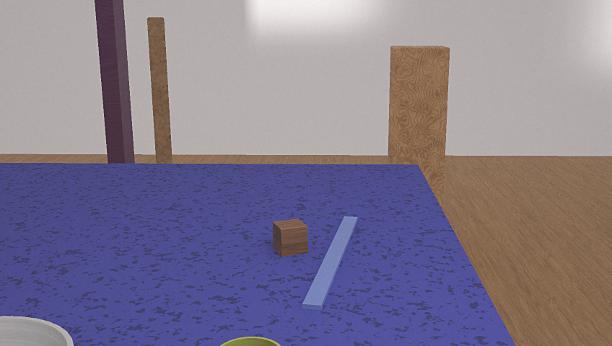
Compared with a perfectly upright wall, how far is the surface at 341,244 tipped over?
89 deg

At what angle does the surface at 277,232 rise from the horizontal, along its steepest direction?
89 deg

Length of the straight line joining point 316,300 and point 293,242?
0.109 meters

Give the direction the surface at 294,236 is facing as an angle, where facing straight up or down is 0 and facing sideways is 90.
90 deg

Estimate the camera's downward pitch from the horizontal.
13 deg

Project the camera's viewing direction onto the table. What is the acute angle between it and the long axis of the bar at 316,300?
12 deg

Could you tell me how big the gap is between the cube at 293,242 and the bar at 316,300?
0.019 meters

